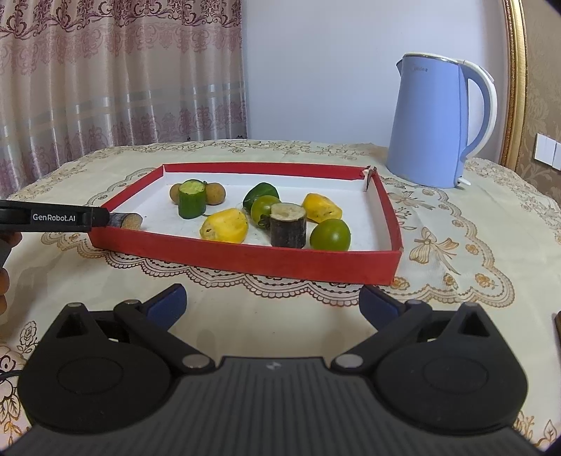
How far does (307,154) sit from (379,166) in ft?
0.493

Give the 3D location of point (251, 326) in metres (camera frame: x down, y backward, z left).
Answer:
(0.071, -0.168, 0.015)

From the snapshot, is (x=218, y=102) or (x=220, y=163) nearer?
(x=220, y=163)

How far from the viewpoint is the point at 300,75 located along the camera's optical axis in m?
1.103

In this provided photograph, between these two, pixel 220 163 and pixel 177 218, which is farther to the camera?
pixel 220 163

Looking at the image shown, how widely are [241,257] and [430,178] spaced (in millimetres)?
360

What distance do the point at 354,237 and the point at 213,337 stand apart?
165mm

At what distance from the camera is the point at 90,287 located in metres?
0.190

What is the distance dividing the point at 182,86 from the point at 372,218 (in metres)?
1.106

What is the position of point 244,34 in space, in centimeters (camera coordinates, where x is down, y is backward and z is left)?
(-99.0, -111.2, 15.3)

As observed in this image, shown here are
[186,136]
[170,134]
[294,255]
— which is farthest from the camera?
[186,136]

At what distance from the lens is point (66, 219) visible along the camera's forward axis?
14.3 centimetres

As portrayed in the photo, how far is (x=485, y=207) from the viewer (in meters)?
0.313

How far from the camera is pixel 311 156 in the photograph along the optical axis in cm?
51.9

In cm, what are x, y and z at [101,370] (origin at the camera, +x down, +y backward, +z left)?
(3.5, -4.5, 4.1)

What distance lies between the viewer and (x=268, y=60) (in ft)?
3.716

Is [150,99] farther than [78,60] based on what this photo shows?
Yes

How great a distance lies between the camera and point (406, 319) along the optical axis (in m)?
0.074

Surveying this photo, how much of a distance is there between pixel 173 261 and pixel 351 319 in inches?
6.26

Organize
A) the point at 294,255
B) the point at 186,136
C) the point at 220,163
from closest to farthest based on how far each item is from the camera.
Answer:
the point at 294,255 → the point at 220,163 → the point at 186,136

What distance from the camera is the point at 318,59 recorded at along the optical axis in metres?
1.021

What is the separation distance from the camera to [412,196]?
1.134 feet

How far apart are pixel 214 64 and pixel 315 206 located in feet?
3.923
